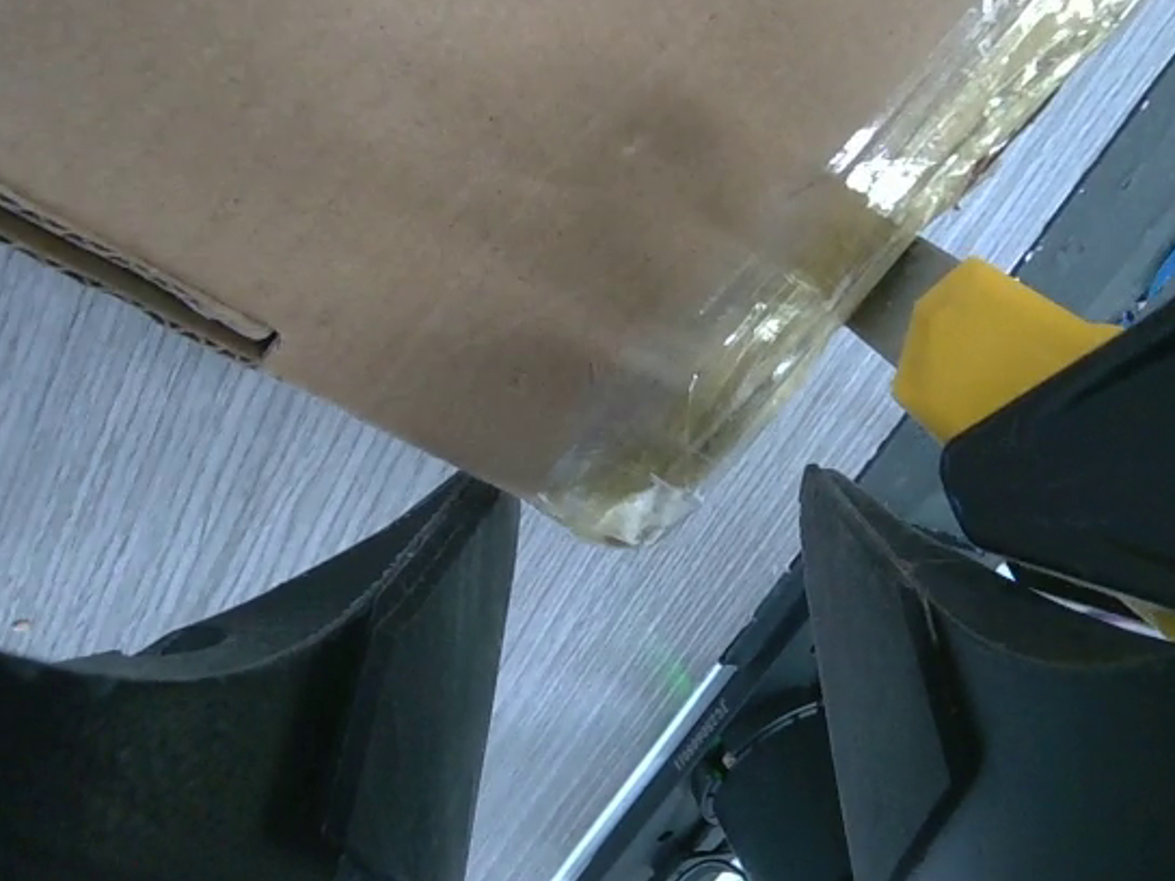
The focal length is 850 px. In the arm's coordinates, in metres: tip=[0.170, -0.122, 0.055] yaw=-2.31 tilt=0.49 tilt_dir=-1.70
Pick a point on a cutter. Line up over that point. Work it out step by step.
Cutter: pixel (988, 340)
Spot straight below the gripper: (657, 479)
Offset right in the image: about 0.034 m
Offset up in the image: about 0.039 m
Image right, in the arm's axes = (cos(yaw), sin(yaw)) = (cos(-2.31), sin(-2.31)) = (-0.674, -0.739)
Image up, in the arm's axes = (-sin(yaw), cos(yaw)) = (0.739, -0.674)
Move = offset right * image right + offset up * image up = 0.034 * (-0.674, -0.739) + 0.039 * (0.739, -0.674) = (0.006, -0.051) m
Target = tip + move = (0.170, -0.122) + (0.006, -0.051) = (0.176, -0.173) m
Distance to move = sqrt(0.006^2 + (-0.051)^2) = 0.051 m
Lined up before the move (within 0.02 m)? 0.051 >= 0.02, so no
